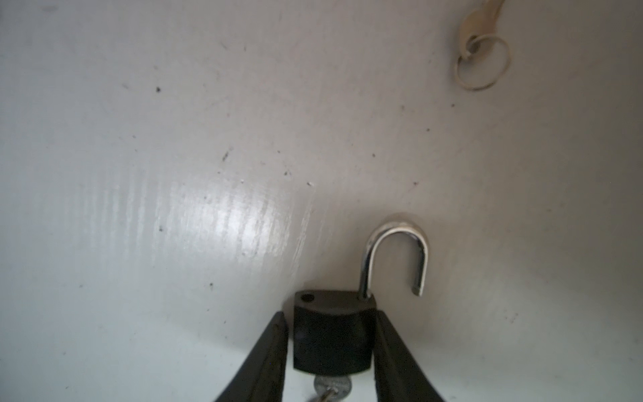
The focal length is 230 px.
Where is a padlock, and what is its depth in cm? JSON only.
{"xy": [333, 330], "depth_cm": 8.3}
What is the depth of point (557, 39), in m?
0.073
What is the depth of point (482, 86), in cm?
7.7
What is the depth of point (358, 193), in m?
0.085
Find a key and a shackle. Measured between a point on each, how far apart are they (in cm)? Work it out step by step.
Key: at (479, 24), depth ≈ 7.3 cm
Shackle: at (400, 225), depth ≈ 8.8 cm
Offset in the image plane ≈ 6.6 cm
Depth offset = 8.8 − 7.3 = 1.5 cm
Straight-line distance = √(offset in the image plane² + depth offset²) = √(6.6² + 1.5²) = 6.8 cm
